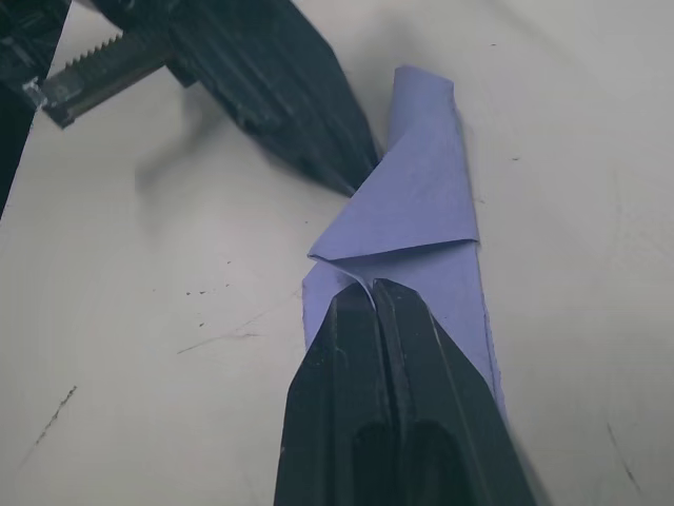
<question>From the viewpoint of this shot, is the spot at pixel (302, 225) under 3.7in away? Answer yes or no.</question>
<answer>No.</answer>
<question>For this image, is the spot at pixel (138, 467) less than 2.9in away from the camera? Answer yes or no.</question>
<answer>No.</answer>
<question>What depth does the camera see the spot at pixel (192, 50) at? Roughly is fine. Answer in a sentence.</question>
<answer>From the viewpoint of this photo, the spot at pixel (192, 50) is 4in away.</answer>
